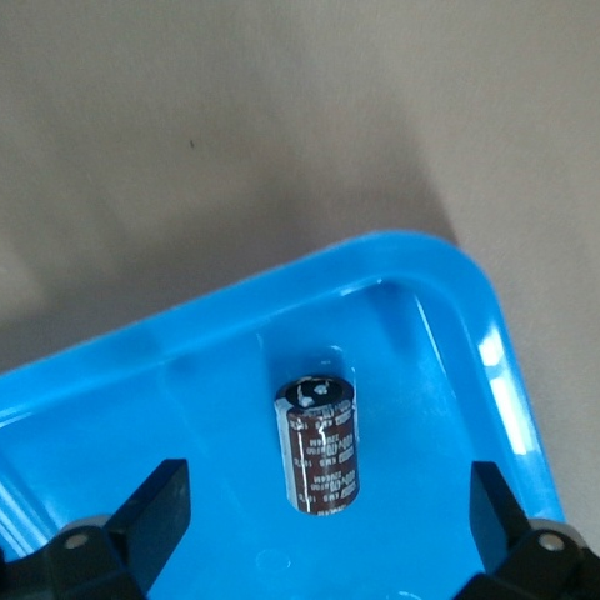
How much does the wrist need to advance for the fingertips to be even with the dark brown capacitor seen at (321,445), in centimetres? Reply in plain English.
The gripper's remaining advance to be level with the dark brown capacitor seen at (321,445) is 1.0 cm.

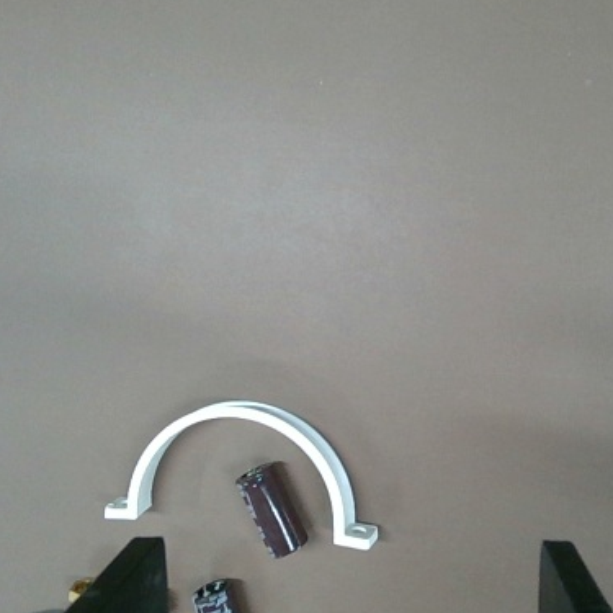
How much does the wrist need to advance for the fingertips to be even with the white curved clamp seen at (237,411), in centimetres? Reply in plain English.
The gripper's remaining advance to be level with the white curved clamp seen at (237,411) is 27.7 cm.

